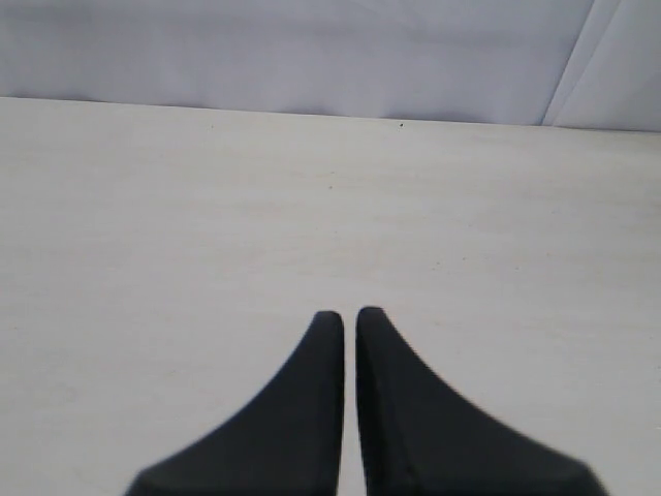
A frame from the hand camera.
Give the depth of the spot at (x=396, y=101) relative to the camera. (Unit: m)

0.676 m.

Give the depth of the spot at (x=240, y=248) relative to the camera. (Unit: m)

0.446 m.

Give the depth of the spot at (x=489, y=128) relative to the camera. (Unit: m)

0.699 m.

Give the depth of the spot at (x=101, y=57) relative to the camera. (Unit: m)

0.643 m.

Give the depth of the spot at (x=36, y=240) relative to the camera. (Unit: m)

0.432 m.

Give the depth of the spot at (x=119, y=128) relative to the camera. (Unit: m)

0.611 m.

